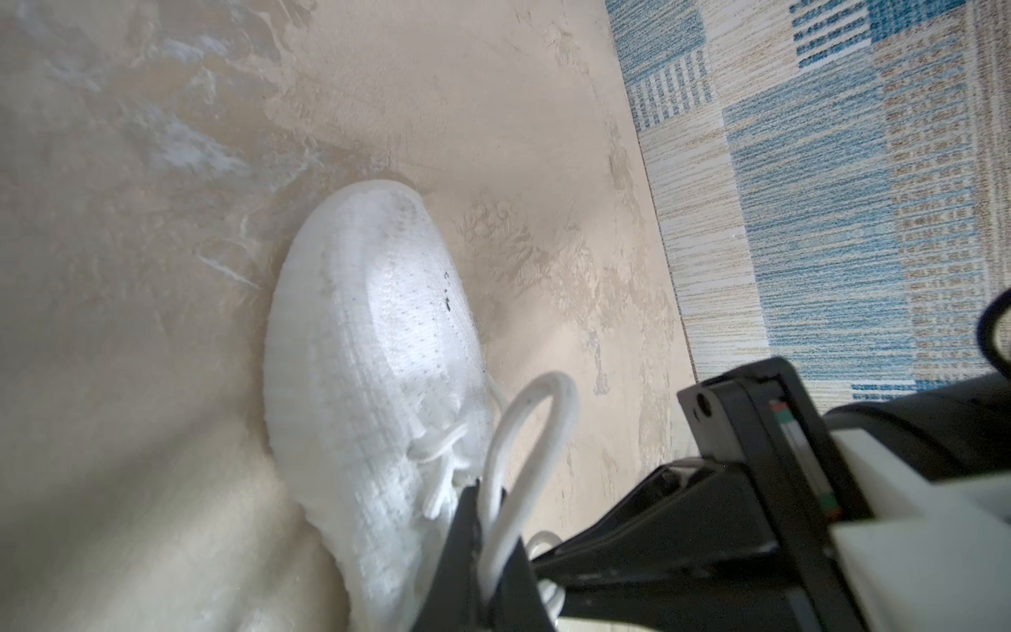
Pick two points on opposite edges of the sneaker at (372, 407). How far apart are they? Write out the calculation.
Actual span ~ 8.6 cm
Edge pixels: (268, 434), (486, 379)
Span in the image = sqrt((486 - 268)**2 + (434 - 379)**2) = 225 px
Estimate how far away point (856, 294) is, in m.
0.48
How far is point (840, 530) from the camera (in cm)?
9.8
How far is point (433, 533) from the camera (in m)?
0.11
